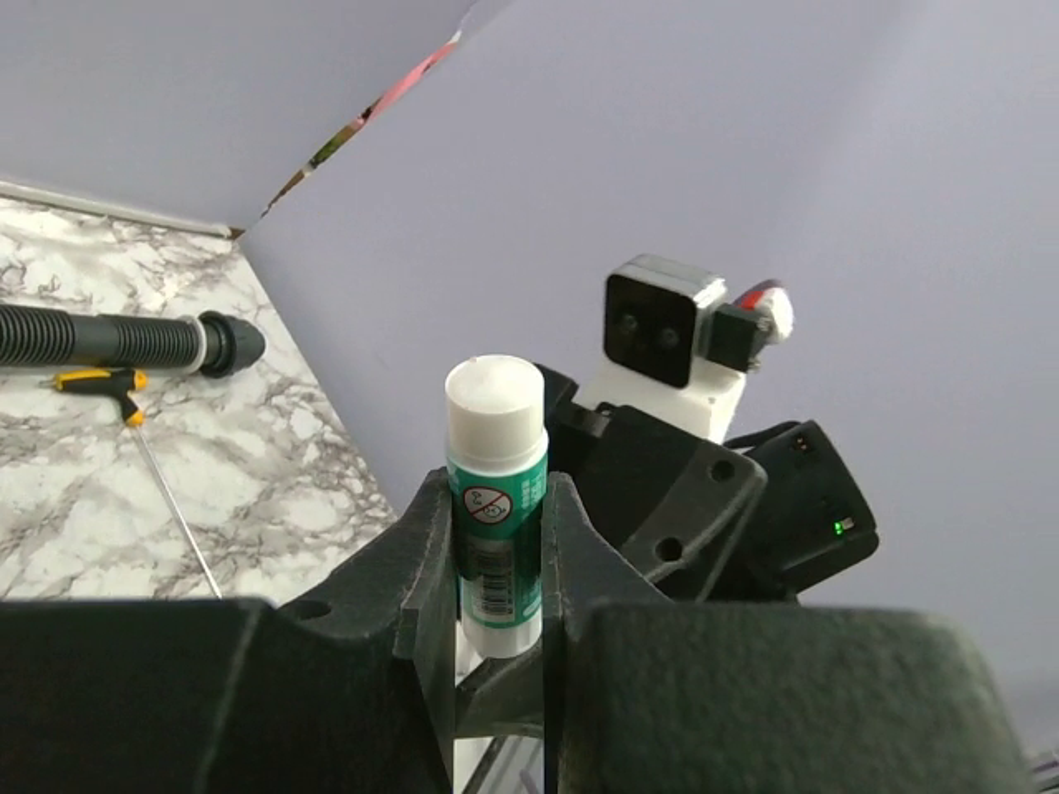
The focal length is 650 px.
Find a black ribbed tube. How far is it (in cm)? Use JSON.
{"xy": [100, 339], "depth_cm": 53.6}
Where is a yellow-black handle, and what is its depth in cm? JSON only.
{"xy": [103, 381], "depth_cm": 55.0}
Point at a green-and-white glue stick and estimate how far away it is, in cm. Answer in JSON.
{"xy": [493, 420], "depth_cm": 11.2}
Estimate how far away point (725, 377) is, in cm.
24.7
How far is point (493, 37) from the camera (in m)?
0.776
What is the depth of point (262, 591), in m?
0.590
